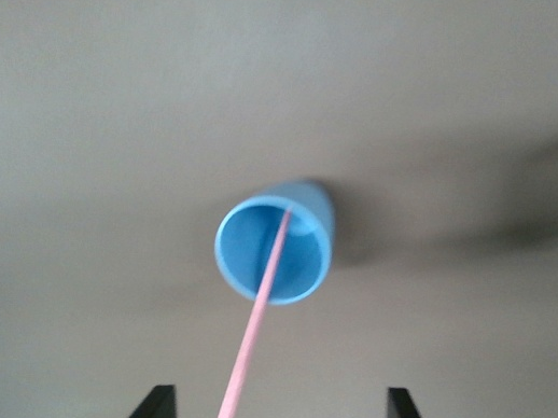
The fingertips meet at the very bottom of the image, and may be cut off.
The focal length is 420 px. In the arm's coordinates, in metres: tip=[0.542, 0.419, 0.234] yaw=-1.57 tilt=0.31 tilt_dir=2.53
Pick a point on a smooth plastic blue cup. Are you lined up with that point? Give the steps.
Smooth plastic blue cup: pixel (247, 232)
Going straight down, the gripper lands at: (327, 274)
Gap right in the image ≈ -0.073 m
Gap up in the image ≈ 0.008 m
Image right, in the arm's axes = (cos(yaw), sin(yaw)) = (cos(-1.57), sin(-1.57)) = (0.001, -1.000)
Image up, in the arm's axes = (-sin(yaw), cos(yaw)) = (1.000, 0.001)
Move = gap right × image right + gap up × image up = -0.073 × (0.001, -1.000) + 0.008 × (1.000, 0.001) = (0.008, 0.073) m
Goal = tip + move = (0.542, 0.419) + (0.008, 0.073) = (0.550, 0.492) m
Length of the move = √(0.008² + 0.073²) = 0.073 m
Lined up (within 0.02 m)? 0.073 ≥ 0.02, so no
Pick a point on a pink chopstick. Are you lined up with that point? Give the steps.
Pink chopstick: pixel (229, 404)
Going straight down, the gripper lands at: (327, 274)
Gap right in the image ≈ -0.041 m
Gap up in the image ≈ -0.042 m
Image right, in the arm's axes = (cos(yaw), sin(yaw)) = (cos(-1.57), sin(-1.57)) = (0.001, -1.000)
Image up, in the arm's axes = (-sin(yaw), cos(yaw)) = (1.000, 0.001)
Move = gap right × image right + gap up × image up = -0.041 × (0.001, -1.000) + (-0.042) × (1.000, 0.001) = (-0.042, 0.041) m
Goal = tip + move = (0.542, 0.419) + (-0.042, 0.041) = (0.500, 0.460) m
Length of the move = √((-0.042)² + 0.041²) = 0.059 m
Lined up (within 0.02 m)? 0.059 ≥ 0.02, so no
